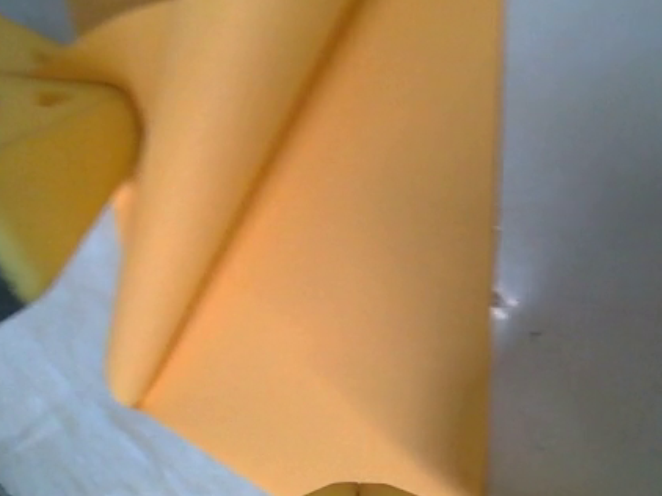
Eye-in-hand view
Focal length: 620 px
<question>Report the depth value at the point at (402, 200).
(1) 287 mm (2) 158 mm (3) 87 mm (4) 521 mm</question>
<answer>3</answer>
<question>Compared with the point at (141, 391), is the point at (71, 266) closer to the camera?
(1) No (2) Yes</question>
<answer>1</answer>
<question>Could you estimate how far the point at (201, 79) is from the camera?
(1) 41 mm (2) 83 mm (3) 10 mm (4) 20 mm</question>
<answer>2</answer>
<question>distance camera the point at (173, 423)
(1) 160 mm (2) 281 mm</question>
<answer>1</answer>
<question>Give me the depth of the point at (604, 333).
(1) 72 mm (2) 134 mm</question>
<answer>1</answer>
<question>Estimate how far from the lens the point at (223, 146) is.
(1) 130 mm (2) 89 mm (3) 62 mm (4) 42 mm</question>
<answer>2</answer>
